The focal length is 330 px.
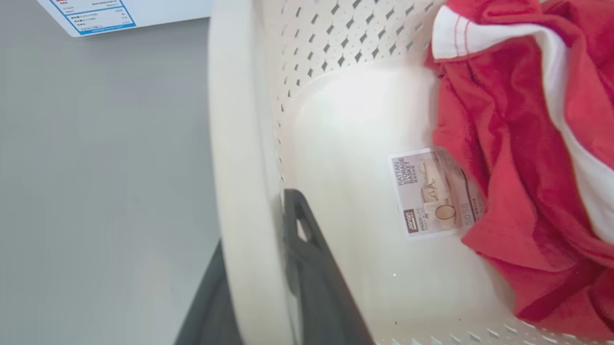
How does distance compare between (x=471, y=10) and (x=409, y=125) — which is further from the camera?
(x=409, y=125)

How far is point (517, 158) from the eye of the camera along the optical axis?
0.198 metres

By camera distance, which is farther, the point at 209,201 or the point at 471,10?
the point at 209,201

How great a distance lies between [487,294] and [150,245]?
22.5 cm

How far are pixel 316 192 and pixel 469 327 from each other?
12.6cm

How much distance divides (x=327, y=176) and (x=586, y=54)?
153mm

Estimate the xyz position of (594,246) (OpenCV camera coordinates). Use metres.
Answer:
(0.147, 0.038, 0.178)

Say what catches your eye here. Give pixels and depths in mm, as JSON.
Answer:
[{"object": "paper label", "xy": [432, 194], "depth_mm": 234}]

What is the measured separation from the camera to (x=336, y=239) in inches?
8.81

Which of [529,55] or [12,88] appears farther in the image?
[12,88]

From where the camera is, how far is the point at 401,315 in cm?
21.7

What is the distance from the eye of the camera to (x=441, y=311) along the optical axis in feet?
0.719

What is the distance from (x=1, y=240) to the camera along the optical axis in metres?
0.206

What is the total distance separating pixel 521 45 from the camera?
0.192m

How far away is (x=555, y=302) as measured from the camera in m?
0.201

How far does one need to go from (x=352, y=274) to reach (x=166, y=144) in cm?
15.5

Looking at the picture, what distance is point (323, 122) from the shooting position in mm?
236

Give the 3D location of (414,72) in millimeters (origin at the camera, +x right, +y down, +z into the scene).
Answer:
(76, -72, 244)
